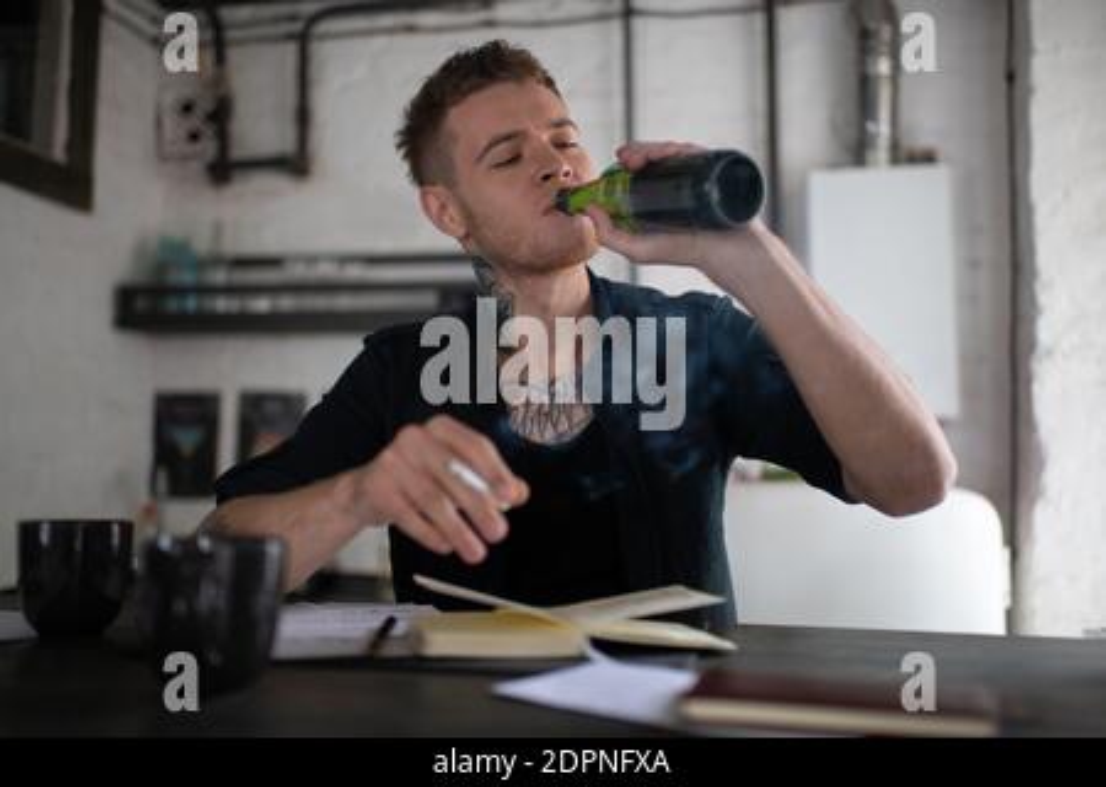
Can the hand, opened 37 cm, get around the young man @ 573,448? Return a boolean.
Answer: false
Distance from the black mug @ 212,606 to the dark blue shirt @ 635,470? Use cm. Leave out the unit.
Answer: 68.5
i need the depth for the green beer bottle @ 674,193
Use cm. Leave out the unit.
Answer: 131.5
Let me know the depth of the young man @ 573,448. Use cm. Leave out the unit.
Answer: 167.1
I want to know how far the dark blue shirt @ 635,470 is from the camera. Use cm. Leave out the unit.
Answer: 165.5
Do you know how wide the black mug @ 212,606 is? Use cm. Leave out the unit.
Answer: 9.2
